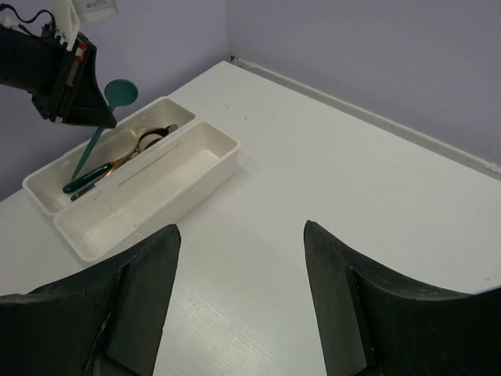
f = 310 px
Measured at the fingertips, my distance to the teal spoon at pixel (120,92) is 35 cm.
